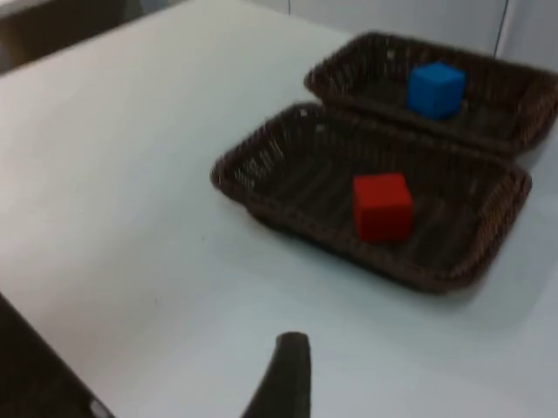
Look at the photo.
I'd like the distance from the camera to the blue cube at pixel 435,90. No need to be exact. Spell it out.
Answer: Twenty-six inches.
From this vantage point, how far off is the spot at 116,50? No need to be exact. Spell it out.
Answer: Thirty-seven inches.
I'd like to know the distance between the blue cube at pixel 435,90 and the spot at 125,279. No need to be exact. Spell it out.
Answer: Seventeen inches.
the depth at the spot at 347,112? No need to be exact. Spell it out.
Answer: Twenty-five inches.
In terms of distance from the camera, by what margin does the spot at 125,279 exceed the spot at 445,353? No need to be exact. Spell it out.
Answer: Three inches.
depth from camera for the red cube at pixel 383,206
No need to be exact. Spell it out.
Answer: Twenty inches.
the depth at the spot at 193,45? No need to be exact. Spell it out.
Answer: Thirty-seven inches.
